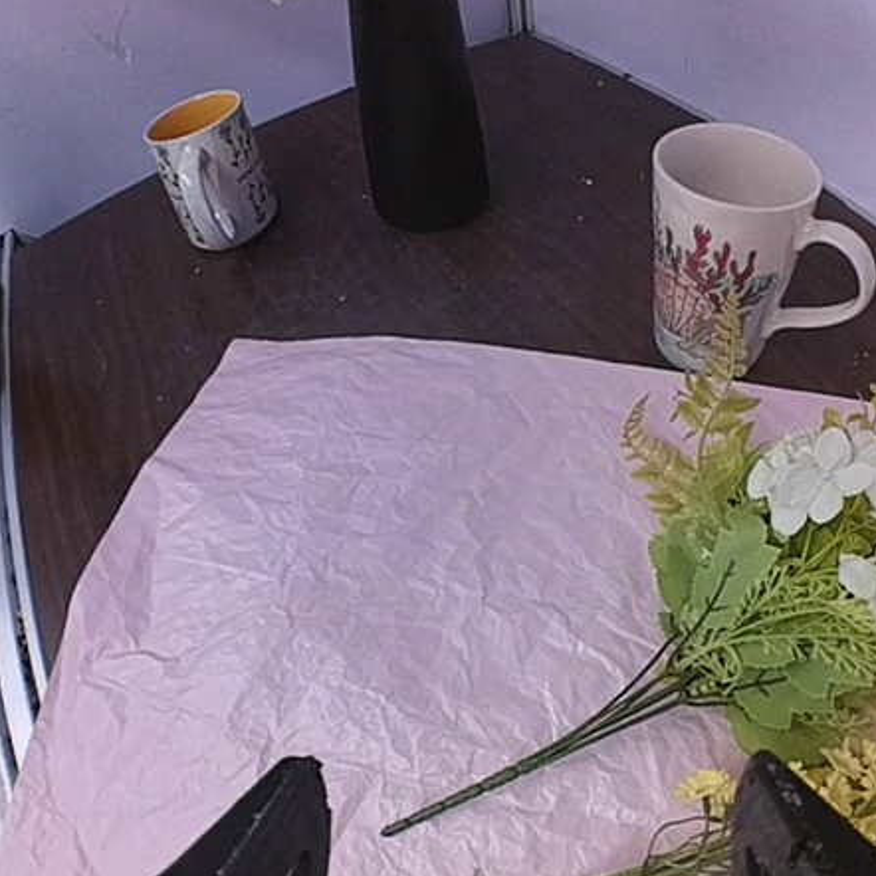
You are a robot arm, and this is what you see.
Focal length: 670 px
If the camera swivels sideways, in which direction, left or right, is the cream mug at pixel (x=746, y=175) lost before it is ever centred? Format: JSON
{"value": "left"}
Which way should the cream mug slide to get closer to the centre of the photo, left or right? Format: JSON
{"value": "left"}
